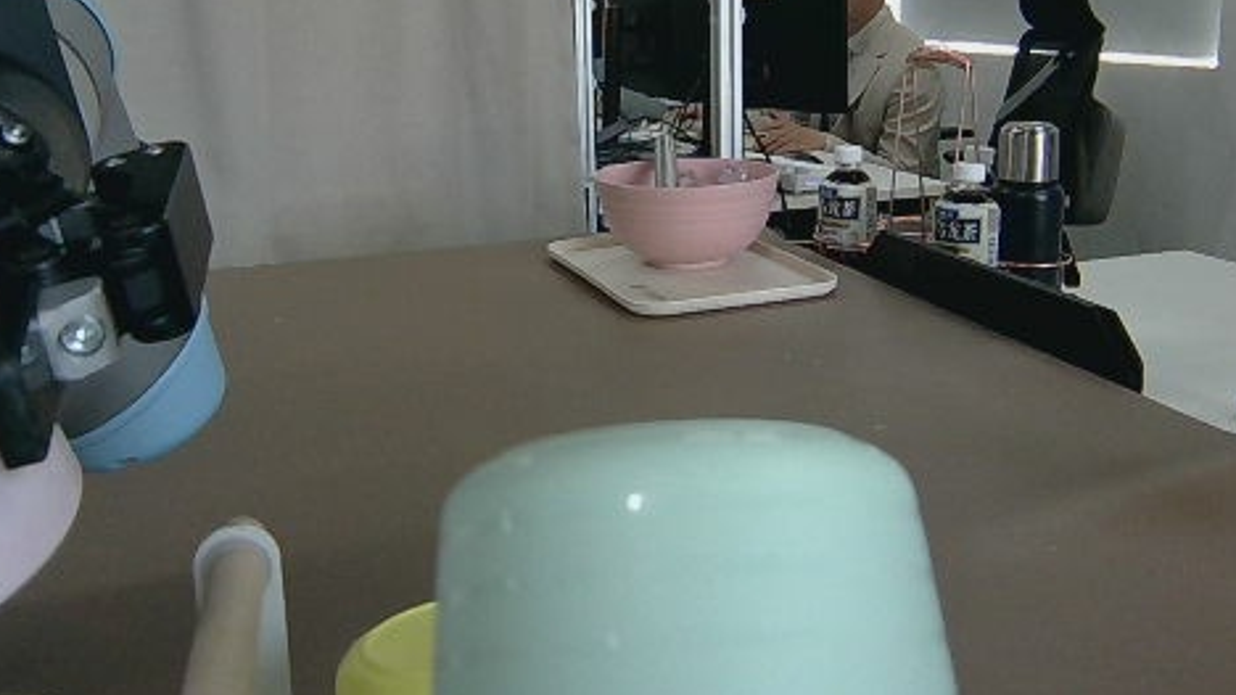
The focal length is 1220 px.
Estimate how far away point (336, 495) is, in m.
0.746
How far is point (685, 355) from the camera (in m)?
0.997
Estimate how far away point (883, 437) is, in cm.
81.0
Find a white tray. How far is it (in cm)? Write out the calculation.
Position in the image: (764, 273)
Opposite edges: (576, 273), (834, 281)
Span in the image = √((834 - 576)² + (281 - 273)²) = 258 px
True span ≈ 25.8 cm
Distance = focal length · true span / span in the image = 1220 · 25.8 / 258 = 122.0 cm
